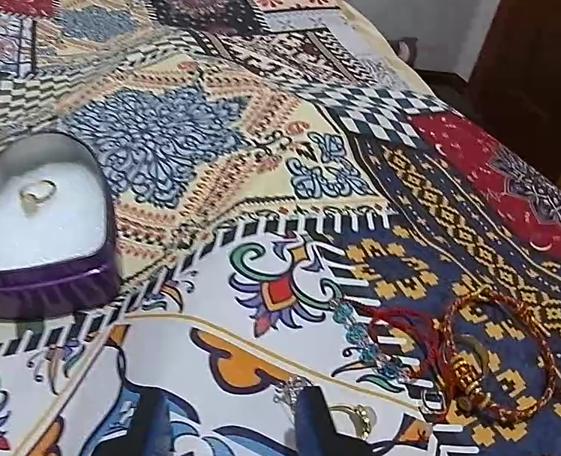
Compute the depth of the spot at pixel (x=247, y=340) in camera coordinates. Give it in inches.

approx. 6.3 in

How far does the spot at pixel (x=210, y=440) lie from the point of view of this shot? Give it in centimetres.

approx. 12.9 cm

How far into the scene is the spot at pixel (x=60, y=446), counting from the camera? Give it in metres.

approx. 0.143 m

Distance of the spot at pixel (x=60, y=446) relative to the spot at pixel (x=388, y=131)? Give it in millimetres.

approx. 282 mm

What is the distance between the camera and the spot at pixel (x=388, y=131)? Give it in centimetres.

approx. 32.1 cm

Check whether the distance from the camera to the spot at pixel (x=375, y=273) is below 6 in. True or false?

false

